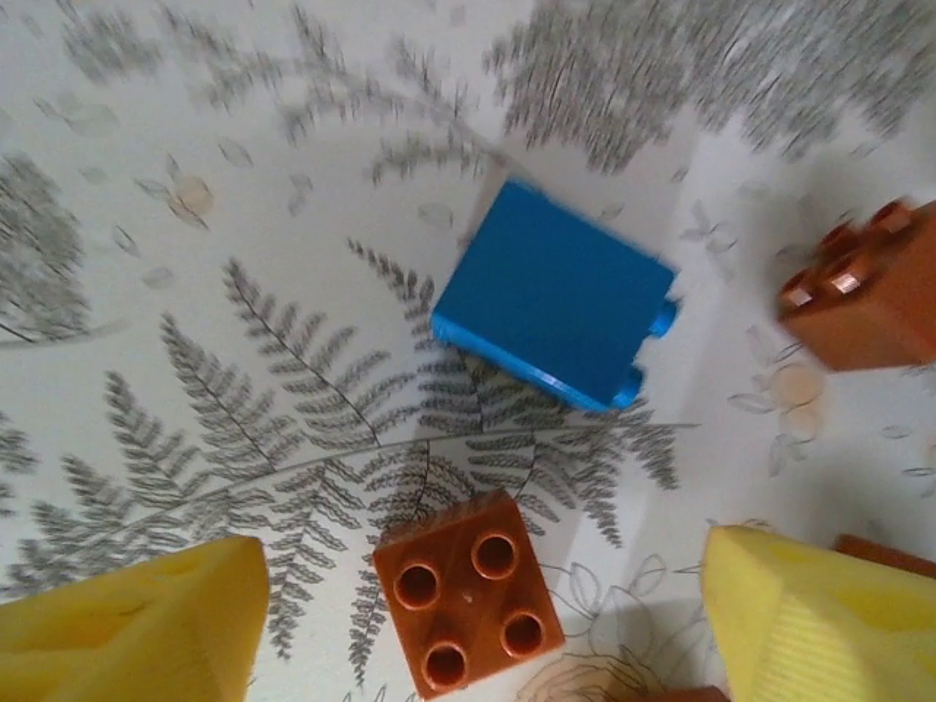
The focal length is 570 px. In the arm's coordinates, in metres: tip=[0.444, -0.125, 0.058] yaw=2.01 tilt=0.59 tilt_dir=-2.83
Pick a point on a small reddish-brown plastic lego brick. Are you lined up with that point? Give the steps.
Small reddish-brown plastic lego brick: pixel (459, 574)
Spot straight below the gripper: (474, 537)
Error right in the picture: about -0.002 m
Error up in the picture: about -0.008 m
Picture right, in the arm's axes = (cos(yaw), sin(yaw)) = (cos(2.01), sin(2.01)) = (-0.425, 0.905)
Picture up, in the arm's axes = (-sin(yaw), cos(yaw)) = (-0.905, -0.425)
Move = error right * picture right + error up * picture up = -0.002 * (-0.425, 0.905) + (-0.008) * (-0.905, -0.425) = (0.008, 0.002) m
New position = tip + move = (0.444, -0.125) + (0.008, 0.002) = (0.452, -0.123) m
Distance to move = sqrt(0.008^2 + 0.002^2) = 0.008 m
Lined up (within 0.02 m)? 0.008 < 0.02, so yes
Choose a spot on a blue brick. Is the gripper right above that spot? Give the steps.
Blue brick: pixel (550, 299)
Spot straight below the gripper: (474, 537)
Error right in the picture: about 0.015 m
Error up in the picture: about 0.045 m
Picture right, in the arm's axes = (cos(yaw), sin(yaw)) = (cos(2.01), sin(2.01)) = (-0.425, 0.905)
Picture up, in the arm's axes = (-sin(yaw), cos(yaw)) = (-0.905, -0.425)
Move = error right * picture right + error up * picture up = 0.015 * (-0.425, 0.905) + 0.045 * (-0.905, -0.425) = (-0.047, -0.006) m
New position = tip + move = (0.444, -0.125) + (-0.047, -0.006) = (0.397, -0.131) m
Distance to move = sqrt((-0.047)^2 + (-0.006)^2) = 0.047 m
Lined up (within 0.02 m)? 0.047 >= 0.02, so no
